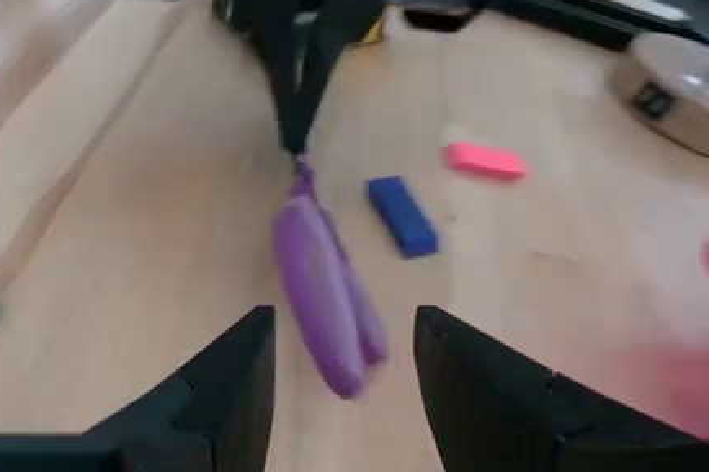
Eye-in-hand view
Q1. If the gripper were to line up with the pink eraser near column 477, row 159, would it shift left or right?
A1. right

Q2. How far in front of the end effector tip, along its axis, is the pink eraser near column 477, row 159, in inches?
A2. 8.8

